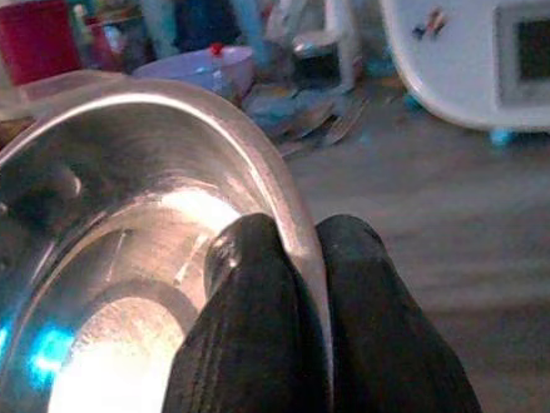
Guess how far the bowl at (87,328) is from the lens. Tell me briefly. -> Maybe 15.4 cm.
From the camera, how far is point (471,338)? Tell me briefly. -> Its depth is about 19.8 cm.
